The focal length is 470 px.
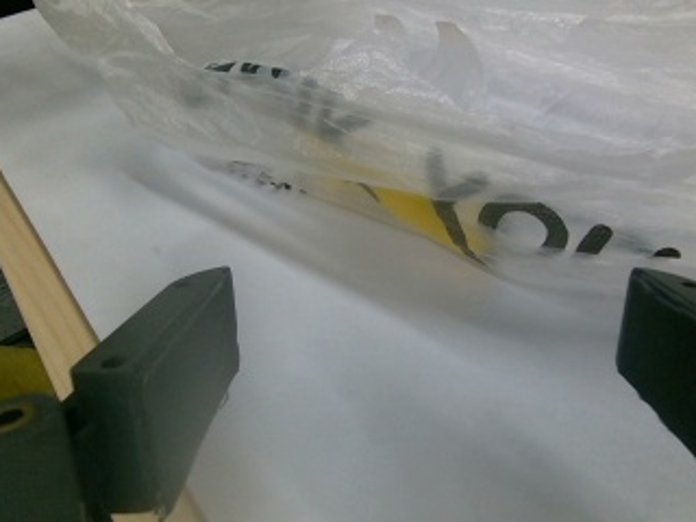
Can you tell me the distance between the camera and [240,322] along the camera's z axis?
0.183m

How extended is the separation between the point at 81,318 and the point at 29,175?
0.442ft

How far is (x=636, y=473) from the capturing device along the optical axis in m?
0.121

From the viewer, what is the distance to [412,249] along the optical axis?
0.191 m

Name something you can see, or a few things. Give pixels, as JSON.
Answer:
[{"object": "bag", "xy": [531, 131]}]

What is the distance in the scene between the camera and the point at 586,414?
134mm

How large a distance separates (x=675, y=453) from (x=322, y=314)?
0.386 feet

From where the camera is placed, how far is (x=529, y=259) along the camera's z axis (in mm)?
159

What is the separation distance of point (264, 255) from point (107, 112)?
198 mm

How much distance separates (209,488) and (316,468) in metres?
0.032

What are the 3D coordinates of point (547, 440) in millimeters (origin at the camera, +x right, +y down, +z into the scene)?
(57, 52, 131)

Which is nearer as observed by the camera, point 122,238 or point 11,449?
point 11,449

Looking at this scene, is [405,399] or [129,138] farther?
[129,138]

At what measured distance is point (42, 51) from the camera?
428 millimetres

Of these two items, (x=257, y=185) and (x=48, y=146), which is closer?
(x=257, y=185)

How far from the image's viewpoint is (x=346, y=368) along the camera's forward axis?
6.30 inches

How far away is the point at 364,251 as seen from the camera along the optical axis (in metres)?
0.195

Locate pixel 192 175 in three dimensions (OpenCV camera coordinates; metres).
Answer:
(-0.081, -0.045, 0.255)
